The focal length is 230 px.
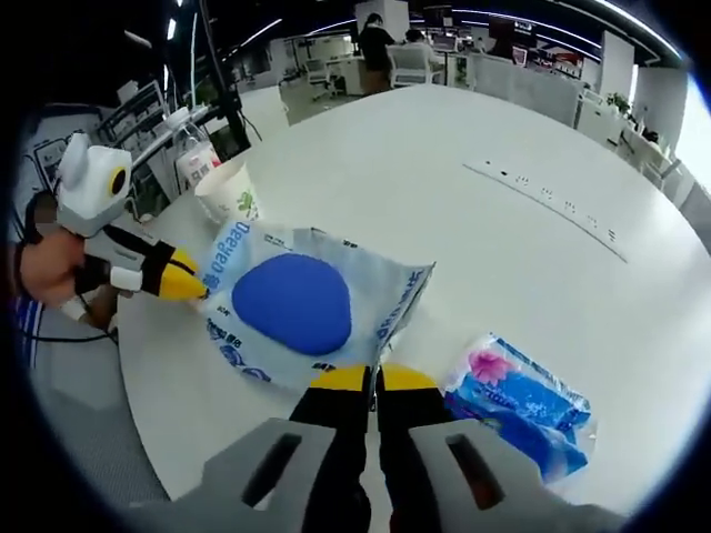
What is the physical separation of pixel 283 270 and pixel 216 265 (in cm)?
7.7

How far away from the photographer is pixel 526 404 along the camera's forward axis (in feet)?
0.338

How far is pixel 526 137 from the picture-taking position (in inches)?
15.40

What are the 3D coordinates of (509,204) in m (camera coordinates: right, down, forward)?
(0.182, -0.071, 0.254)

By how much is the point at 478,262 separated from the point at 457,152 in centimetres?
23.2

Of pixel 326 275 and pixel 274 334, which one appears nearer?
pixel 274 334

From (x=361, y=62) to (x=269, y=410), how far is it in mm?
4365

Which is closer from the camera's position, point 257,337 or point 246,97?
point 257,337

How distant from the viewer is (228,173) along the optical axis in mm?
246

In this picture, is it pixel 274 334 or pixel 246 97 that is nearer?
pixel 274 334

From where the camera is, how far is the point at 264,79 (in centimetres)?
202.5

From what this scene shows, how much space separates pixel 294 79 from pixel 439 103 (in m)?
4.927

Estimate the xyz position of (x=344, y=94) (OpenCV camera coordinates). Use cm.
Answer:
(-39.3, -308.4, 358.6)

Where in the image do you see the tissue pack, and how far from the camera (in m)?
(520, 402), 0.106 m

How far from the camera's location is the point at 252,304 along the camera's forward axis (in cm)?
18.0

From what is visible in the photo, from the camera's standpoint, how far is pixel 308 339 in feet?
0.526

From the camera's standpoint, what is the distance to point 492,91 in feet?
5.123

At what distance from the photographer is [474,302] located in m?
0.183
